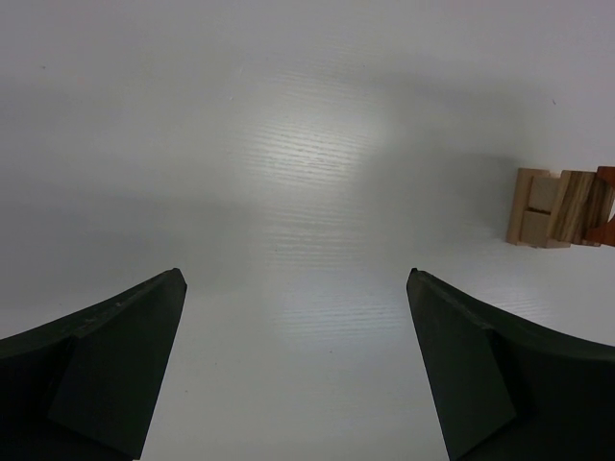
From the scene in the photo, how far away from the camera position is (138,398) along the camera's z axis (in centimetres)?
11.0

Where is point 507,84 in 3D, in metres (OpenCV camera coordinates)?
(0.178, -0.133, 0.337)

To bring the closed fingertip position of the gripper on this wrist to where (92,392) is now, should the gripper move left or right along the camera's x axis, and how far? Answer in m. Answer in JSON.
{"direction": "left", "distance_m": 0.044}

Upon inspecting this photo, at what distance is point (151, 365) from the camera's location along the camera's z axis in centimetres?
11.8

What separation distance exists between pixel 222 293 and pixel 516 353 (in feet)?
0.84

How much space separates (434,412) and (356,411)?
93mm

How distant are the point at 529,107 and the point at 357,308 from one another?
0.811ft

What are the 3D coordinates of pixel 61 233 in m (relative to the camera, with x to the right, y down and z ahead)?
(-0.172, 0.002, 0.258)

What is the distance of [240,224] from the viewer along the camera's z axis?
293 mm

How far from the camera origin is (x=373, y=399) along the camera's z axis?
365 mm

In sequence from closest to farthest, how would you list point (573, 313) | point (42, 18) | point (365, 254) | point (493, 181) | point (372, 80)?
1. point (42, 18)
2. point (372, 80)
3. point (365, 254)
4. point (493, 181)
5. point (573, 313)

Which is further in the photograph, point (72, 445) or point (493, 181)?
point (493, 181)

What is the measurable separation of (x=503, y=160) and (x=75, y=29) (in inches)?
14.00

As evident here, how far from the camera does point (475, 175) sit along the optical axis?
1.136 ft

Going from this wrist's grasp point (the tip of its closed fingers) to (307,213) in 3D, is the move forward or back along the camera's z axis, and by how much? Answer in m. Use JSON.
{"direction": "forward", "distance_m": 0.157}

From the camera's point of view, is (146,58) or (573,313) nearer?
(146,58)

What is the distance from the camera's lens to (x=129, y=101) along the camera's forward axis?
253mm

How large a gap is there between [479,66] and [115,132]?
29.9 cm

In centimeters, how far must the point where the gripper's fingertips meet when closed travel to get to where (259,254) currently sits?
15.7

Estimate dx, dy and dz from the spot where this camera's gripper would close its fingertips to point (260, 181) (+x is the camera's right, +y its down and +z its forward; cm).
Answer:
(-3.2, -5.6, 14.1)

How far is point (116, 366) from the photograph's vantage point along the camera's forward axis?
0.320 feet

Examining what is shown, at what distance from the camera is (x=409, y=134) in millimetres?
319

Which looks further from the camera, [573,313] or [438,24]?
[573,313]

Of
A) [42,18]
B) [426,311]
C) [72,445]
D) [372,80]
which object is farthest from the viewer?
[372,80]

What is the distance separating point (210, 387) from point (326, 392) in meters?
0.10

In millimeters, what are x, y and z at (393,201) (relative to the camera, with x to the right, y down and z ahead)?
(71, -26, 327)

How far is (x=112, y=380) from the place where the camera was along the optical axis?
0.315ft
